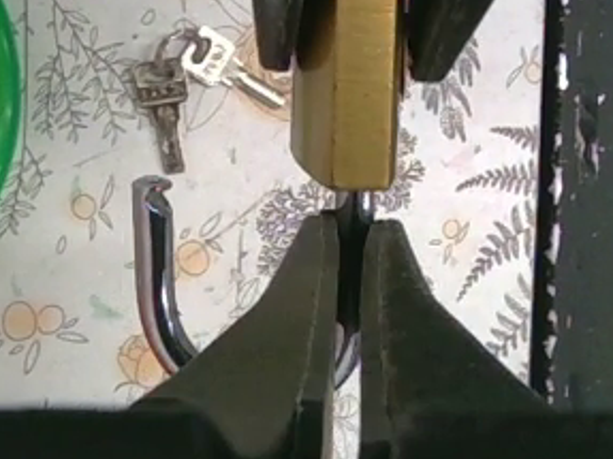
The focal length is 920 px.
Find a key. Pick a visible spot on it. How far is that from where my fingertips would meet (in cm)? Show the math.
Where the fingertips would meet: at (354, 232), depth ≈ 14.9 cm
Key: at (159, 80), depth ≈ 32.2 cm
Forward = object depth - fingertip depth = 32.2 - 14.9 = 17.3 cm
Right of the fingertips ≈ -7.1 cm
Down from the fingertips ≈ -3.1 cm
Total distance = sqrt(forward^2 + right^2 + down^2) = sqrt(17.3^2 + (-7.1)^2 + (-3.1)^2) = 19.0 cm
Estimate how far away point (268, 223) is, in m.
0.34
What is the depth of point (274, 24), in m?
0.13
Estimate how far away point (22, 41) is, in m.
0.31
